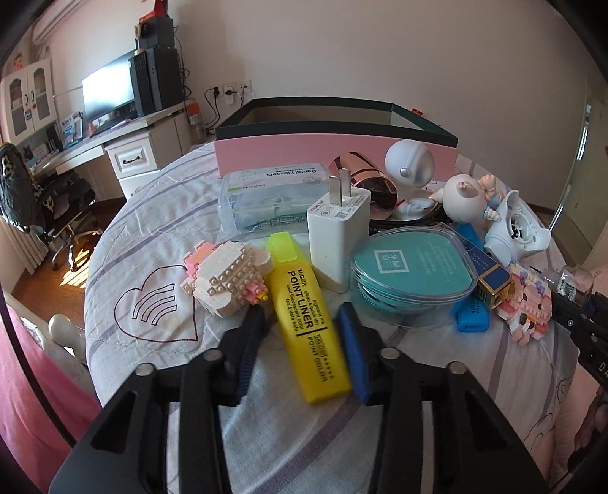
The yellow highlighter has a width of 24 mm.
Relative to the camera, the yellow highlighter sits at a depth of 108 mm.
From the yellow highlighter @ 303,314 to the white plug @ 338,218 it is 48 mm.
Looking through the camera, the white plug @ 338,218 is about 107 mm away.
